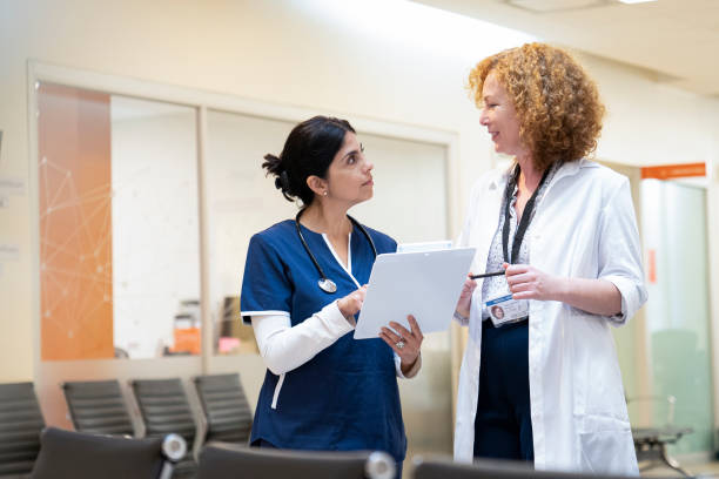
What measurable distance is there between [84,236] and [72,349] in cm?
70

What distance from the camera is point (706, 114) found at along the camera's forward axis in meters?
11.9

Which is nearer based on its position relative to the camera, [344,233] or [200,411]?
[344,233]

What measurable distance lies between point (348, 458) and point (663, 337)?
998 cm

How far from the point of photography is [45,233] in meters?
5.67

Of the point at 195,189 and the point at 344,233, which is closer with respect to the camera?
the point at 344,233

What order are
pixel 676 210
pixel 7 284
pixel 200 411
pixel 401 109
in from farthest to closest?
pixel 676 210, pixel 401 109, pixel 200 411, pixel 7 284

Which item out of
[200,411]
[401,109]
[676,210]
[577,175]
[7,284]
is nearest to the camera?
[577,175]

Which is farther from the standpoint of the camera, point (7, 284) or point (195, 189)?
point (195, 189)

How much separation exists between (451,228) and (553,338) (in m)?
6.15

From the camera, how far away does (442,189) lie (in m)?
8.60

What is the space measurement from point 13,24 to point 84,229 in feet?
4.21

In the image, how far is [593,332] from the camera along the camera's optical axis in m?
2.48

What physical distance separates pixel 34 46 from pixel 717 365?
9.08 meters

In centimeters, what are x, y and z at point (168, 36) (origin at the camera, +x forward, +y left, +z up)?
(633, 128, 135)

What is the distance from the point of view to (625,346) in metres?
10.6

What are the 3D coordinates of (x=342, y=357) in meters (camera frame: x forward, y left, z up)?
(2.72, 0.05, -0.34)

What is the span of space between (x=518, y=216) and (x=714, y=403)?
391 inches

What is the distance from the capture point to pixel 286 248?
9.03 ft

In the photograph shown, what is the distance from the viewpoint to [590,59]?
32.4ft

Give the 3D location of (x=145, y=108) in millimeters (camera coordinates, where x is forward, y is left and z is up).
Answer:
(6223, 1408, 860)

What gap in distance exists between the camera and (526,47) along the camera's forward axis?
106 inches

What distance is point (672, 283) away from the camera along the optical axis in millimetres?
11172
